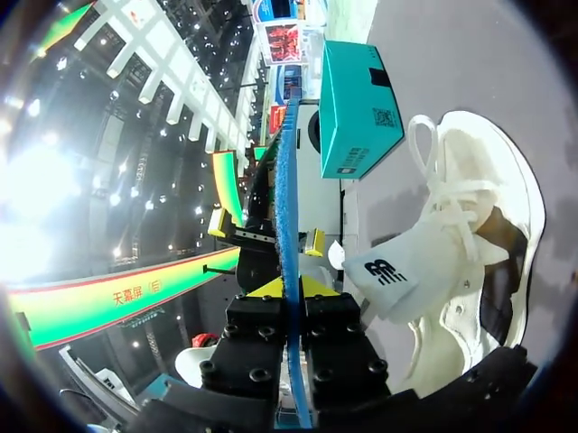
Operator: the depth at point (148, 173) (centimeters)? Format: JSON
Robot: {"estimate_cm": 407.4}
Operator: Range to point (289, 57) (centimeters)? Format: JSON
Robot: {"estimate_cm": 532.6}
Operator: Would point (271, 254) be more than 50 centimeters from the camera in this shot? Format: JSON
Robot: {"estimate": false}
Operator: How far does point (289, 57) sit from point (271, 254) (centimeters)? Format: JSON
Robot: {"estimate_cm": 746.2}
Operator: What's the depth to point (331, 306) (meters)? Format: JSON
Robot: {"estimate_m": 0.070}
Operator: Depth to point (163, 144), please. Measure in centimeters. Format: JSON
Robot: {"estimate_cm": 439.2}
